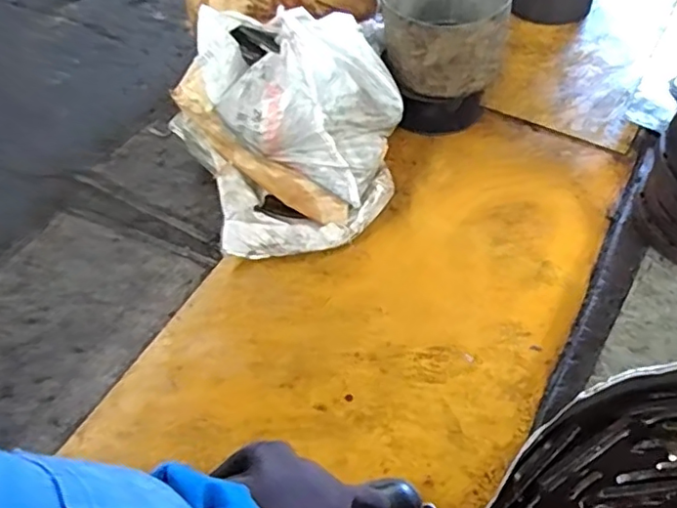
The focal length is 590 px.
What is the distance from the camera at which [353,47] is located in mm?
1285

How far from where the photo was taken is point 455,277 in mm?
1168

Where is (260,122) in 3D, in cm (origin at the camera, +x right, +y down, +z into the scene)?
(-14.2, -25.5, 121.6)

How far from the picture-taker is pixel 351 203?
49.88 inches

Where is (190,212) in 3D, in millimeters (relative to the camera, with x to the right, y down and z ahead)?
(-301, -83, 1317)

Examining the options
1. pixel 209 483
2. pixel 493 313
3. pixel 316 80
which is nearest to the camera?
pixel 209 483

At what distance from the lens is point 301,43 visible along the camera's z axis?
3.944ft

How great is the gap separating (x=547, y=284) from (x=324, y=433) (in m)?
0.530

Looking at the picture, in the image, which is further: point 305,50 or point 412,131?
point 412,131

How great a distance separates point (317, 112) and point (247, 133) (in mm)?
145

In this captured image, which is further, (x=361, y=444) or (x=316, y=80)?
(x=316, y=80)

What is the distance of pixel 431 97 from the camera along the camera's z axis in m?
1.354

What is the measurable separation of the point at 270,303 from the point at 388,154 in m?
0.459

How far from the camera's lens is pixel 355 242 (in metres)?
1.245

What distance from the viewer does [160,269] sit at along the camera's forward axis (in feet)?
4.007

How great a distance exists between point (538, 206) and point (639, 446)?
764 millimetres

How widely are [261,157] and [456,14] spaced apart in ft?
2.146

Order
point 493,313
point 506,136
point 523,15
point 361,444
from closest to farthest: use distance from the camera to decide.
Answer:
point 361,444 < point 493,313 < point 506,136 < point 523,15

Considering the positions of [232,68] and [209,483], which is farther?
[232,68]

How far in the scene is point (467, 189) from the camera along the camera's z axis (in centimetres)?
131.4

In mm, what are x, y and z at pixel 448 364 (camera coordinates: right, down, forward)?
(207, 205, 1050)

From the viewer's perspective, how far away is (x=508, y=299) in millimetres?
1125

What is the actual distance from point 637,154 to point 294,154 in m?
0.806
